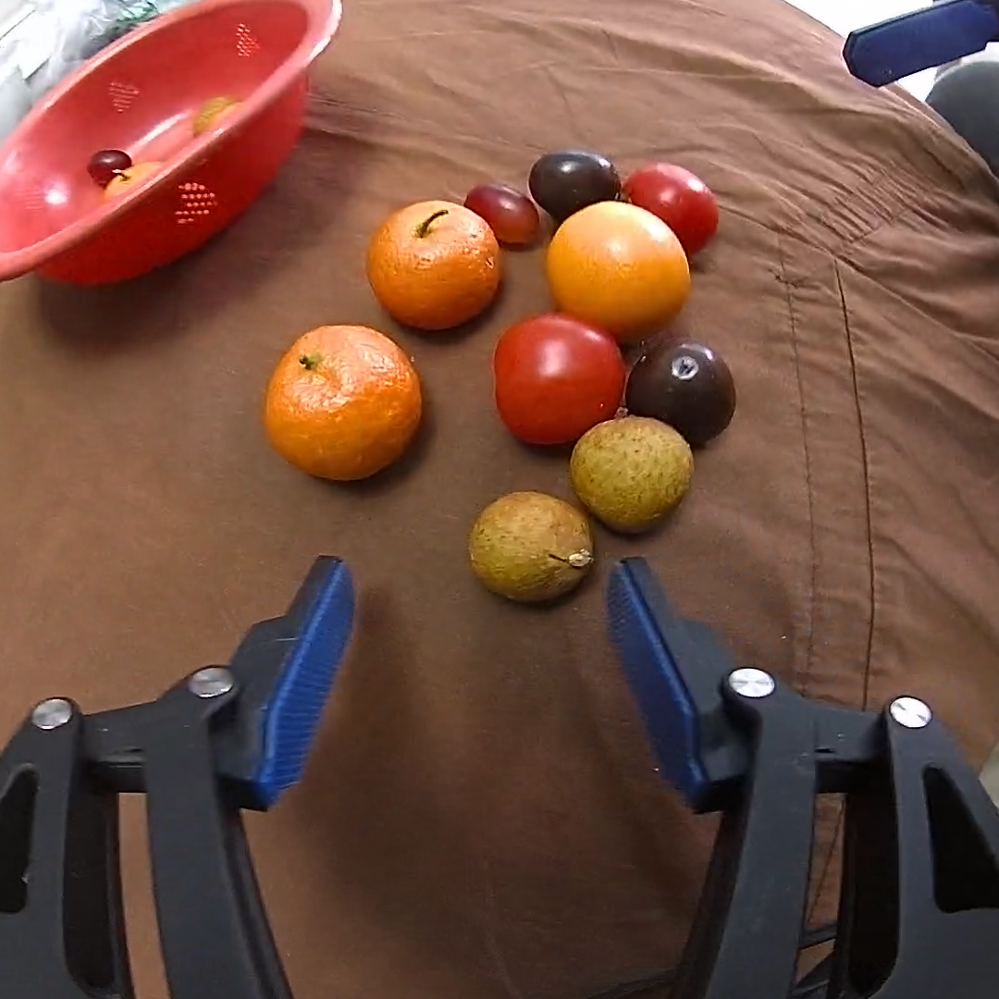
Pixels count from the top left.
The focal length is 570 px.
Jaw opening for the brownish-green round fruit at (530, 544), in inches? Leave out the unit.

1.1

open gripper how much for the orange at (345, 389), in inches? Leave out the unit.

1.5

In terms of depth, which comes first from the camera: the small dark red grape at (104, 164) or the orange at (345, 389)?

orange

